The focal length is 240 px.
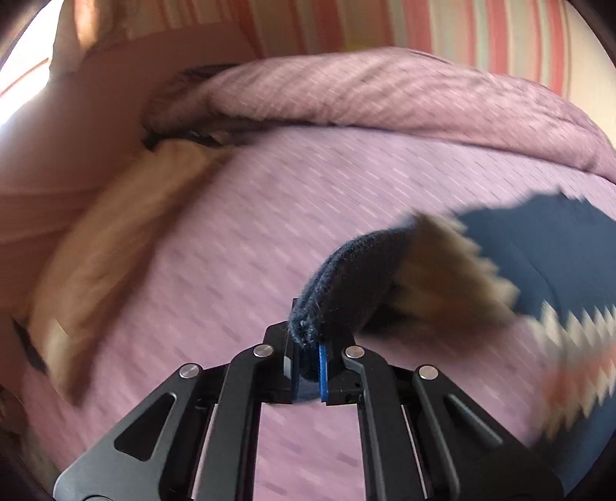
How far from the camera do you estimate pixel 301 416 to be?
7.46 inches

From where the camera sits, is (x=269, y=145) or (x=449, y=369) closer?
(x=449, y=369)

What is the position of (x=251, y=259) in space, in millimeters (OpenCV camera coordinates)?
(-80, 16, 335)

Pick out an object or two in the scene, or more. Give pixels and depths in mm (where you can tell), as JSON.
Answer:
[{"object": "cuff", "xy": [308, 331]}, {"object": "tan pillow", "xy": [115, 231], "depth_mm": 350}]

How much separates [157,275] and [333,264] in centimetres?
34.8

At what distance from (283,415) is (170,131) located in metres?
0.81

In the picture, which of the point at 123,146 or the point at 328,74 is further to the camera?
the point at 123,146

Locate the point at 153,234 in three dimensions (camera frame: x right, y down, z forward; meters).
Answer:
(-0.289, -0.024, 0.379)

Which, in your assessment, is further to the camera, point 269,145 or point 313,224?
point 269,145

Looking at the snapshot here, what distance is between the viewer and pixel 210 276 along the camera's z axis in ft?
1.07

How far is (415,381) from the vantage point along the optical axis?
0.204 feet

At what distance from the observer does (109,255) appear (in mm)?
315

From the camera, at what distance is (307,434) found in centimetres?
17.6

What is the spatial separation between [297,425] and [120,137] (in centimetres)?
87.2

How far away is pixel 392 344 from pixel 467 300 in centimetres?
10.3

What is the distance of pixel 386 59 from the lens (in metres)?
0.46

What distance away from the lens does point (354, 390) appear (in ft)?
0.22

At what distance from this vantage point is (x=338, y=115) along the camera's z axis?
0.51 m
